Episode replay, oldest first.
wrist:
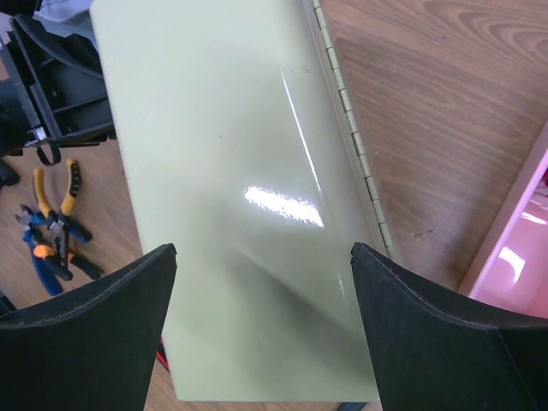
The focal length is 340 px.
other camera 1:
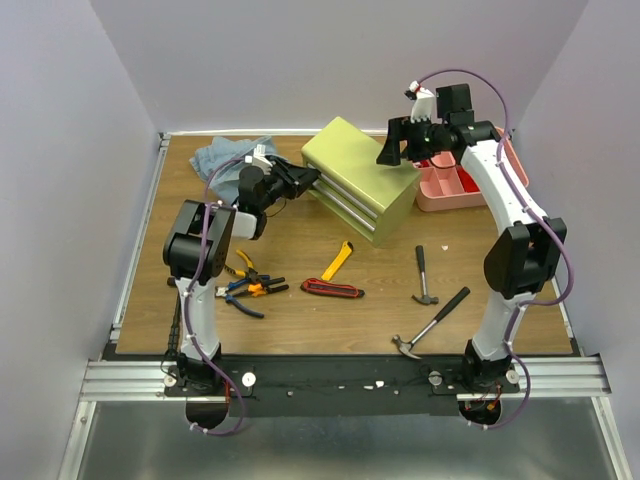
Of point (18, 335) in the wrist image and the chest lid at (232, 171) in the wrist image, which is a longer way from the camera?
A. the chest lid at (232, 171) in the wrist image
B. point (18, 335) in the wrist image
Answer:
A
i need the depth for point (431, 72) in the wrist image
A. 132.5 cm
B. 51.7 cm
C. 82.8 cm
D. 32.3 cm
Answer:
D
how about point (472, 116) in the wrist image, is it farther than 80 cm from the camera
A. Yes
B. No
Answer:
B
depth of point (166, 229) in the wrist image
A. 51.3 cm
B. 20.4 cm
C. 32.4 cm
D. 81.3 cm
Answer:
B
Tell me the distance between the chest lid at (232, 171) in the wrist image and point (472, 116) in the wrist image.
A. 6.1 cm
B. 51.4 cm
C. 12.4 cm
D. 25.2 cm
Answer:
D
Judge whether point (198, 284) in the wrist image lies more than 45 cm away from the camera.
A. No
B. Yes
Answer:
A
